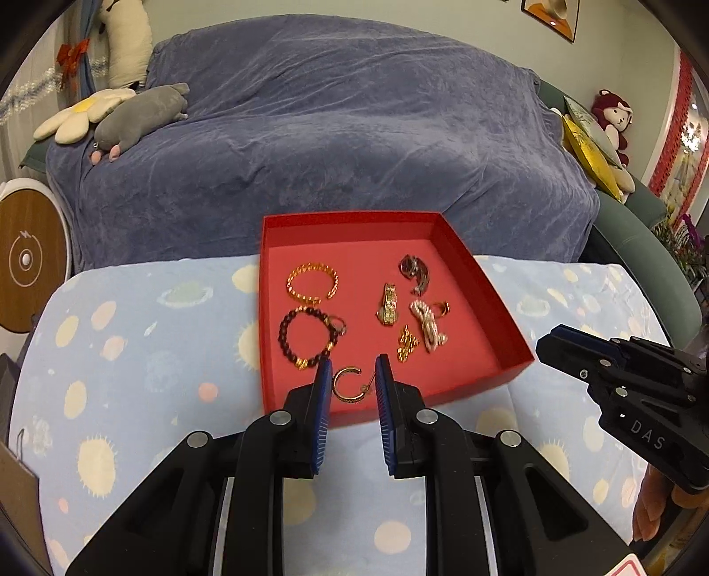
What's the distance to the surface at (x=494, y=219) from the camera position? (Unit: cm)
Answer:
Maybe 80.7 cm.
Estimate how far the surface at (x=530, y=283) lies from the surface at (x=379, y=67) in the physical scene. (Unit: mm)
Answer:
They're about 1021 mm apart.
